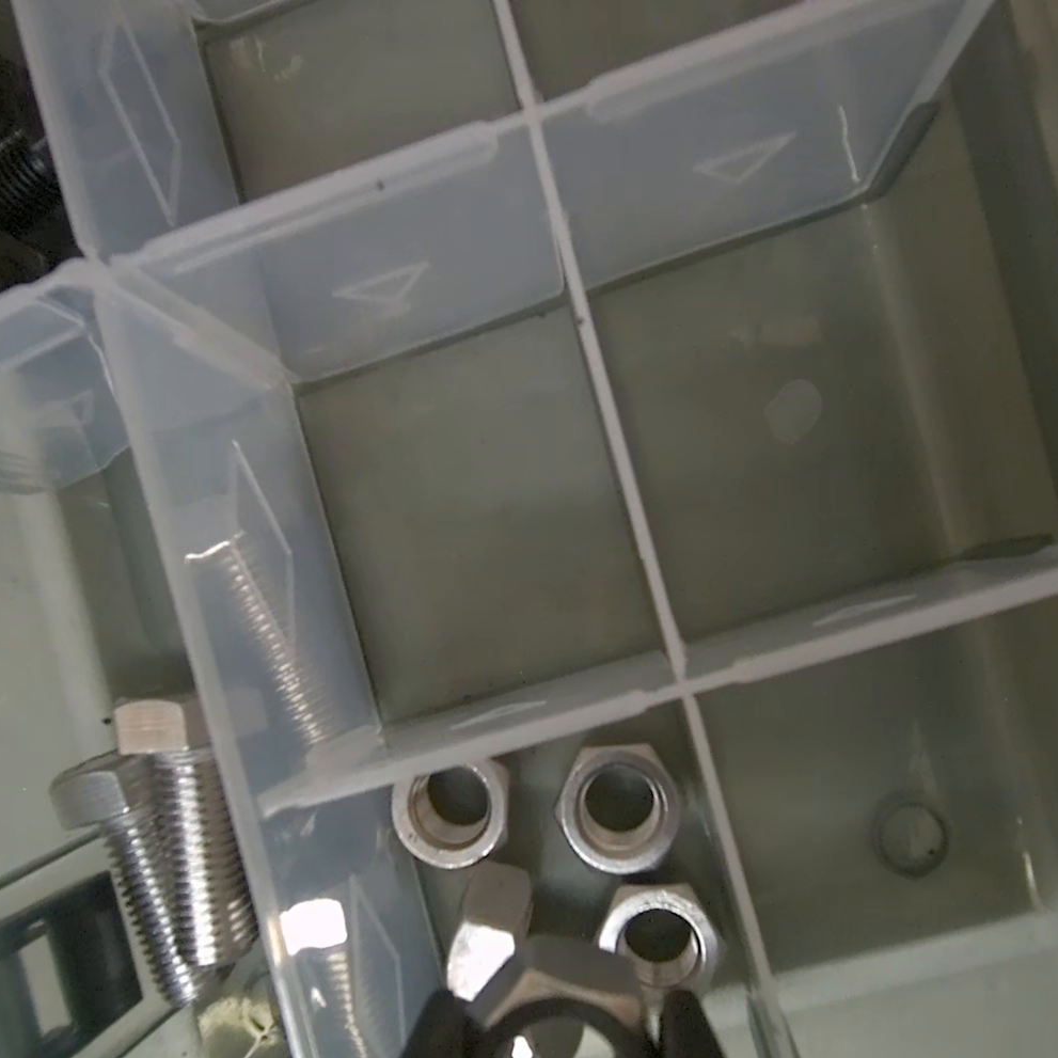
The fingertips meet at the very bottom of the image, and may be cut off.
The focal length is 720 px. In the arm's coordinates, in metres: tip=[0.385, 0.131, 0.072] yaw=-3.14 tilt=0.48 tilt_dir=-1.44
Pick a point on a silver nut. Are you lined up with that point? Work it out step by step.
Silver nut: pixel (628, 771)
Where the gripper would land: (574, 877)
Error right in the image ~ 0.011 m
Error up in the image ~ 0.023 m
Image right, in the arm's axes = (cos(yaw), sin(yaw)) = (cos(-3.14), sin(-3.14)) = (-1.000, -0.002)
Image up, in the arm's axes = (-sin(yaw), cos(yaw)) = (0.002, -1.000)
Move = error right * image right + error up * image up = 0.011 * (-1.000, -0.002) + 0.023 * (0.002, -1.000) = (-0.011, -0.023) m
New position = tip + move = (0.385, 0.131) + (-0.011, -0.023) = (0.374, 0.108) m
Distance to move = sqrt((-0.011)**2 + (-0.023)**2) = 0.025 m
Lined up (within 0.02 m)? 0.025 >= 0.02, so no
